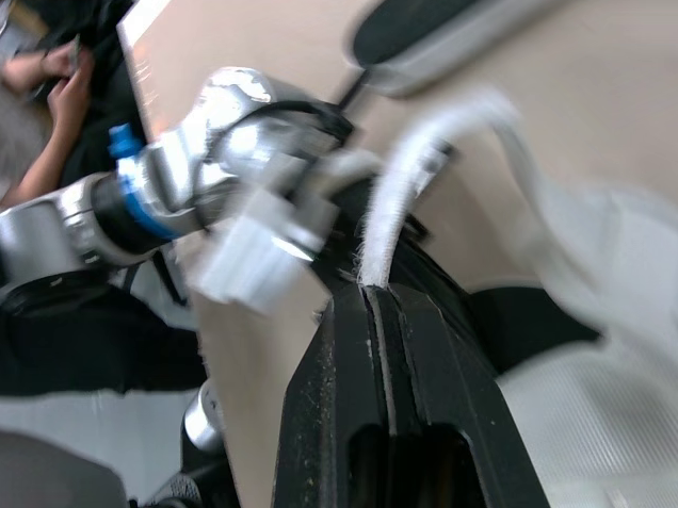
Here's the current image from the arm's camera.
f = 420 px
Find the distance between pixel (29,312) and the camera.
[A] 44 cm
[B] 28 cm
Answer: B
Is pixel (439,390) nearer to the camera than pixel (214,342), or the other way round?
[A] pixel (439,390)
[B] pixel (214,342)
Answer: A
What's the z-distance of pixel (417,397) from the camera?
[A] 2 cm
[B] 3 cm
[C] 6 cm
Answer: C
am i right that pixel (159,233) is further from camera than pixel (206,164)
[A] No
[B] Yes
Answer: B
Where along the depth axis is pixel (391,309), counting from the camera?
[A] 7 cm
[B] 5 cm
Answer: A
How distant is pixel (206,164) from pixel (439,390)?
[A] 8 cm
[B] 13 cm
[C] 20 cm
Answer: C
